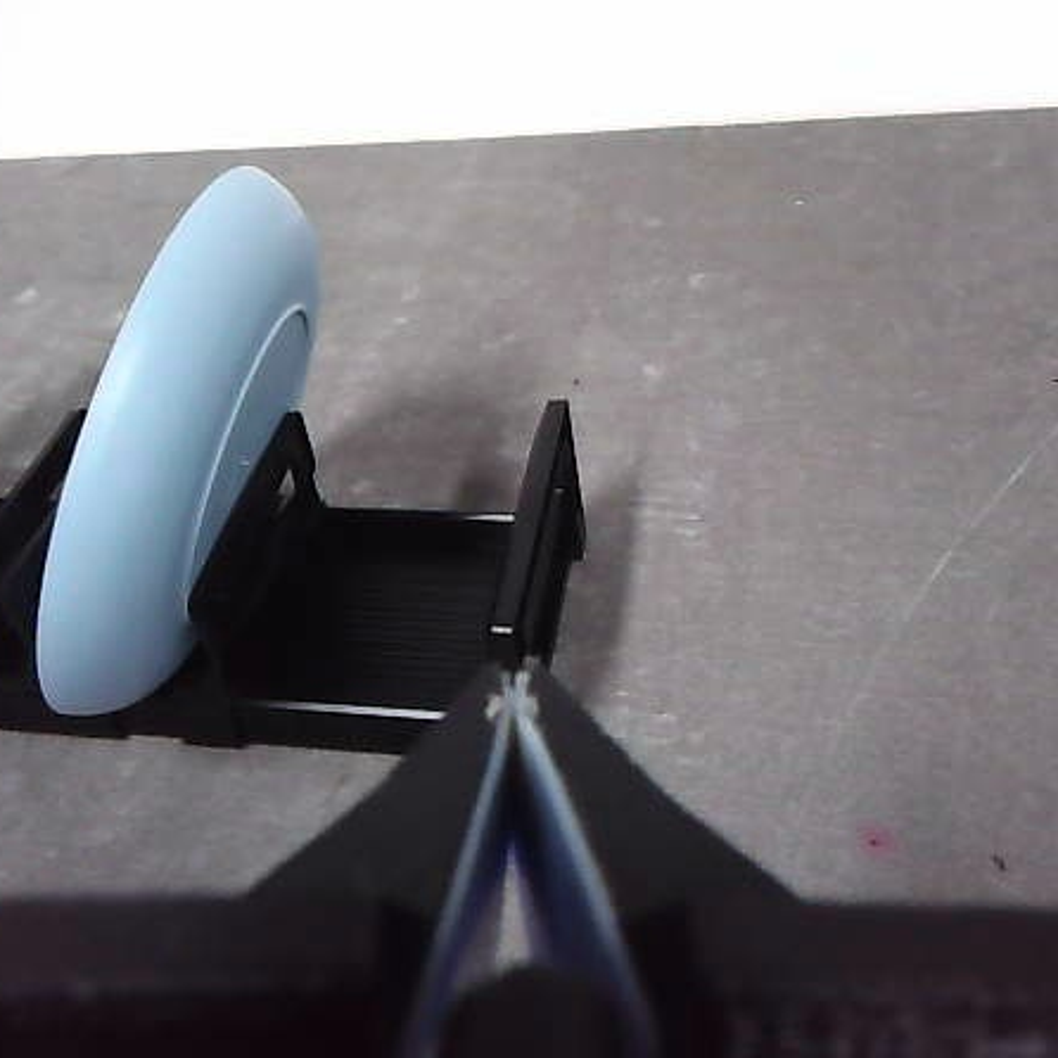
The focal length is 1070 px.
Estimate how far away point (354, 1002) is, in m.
0.05
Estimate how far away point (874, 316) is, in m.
0.55
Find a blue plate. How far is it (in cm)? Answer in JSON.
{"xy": [202, 375], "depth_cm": 30.2}
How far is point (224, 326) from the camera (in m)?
0.31
